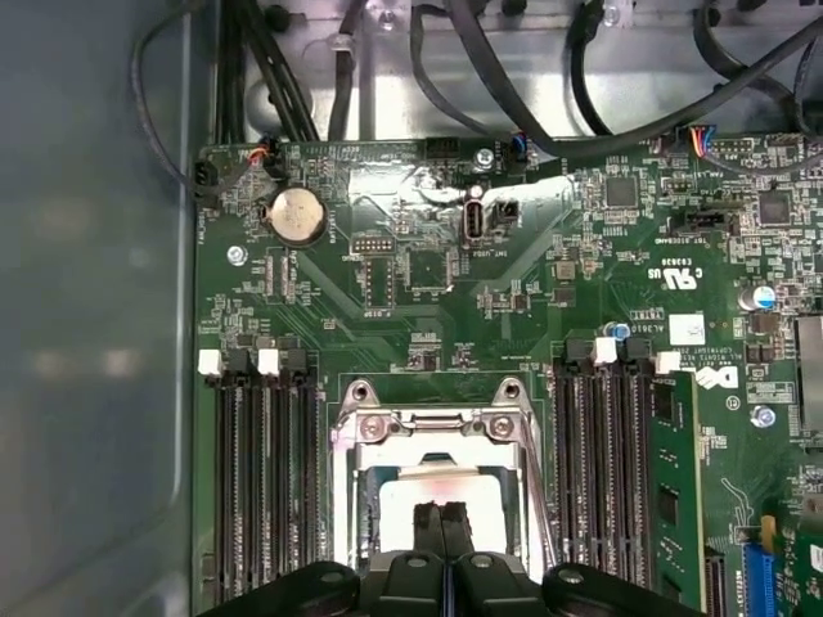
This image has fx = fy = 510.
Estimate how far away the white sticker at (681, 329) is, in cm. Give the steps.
Actual size ≈ 1.3 cm
Edges: (669, 329), (704, 329)
Size in the image = 704 − 669 = 35 px
Depth = focal length × actual size / size in the image = 510 × 1.3 / 35 = 18.9 cm
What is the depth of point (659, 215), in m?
0.19
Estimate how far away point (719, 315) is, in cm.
18.9
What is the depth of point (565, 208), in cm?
19.3
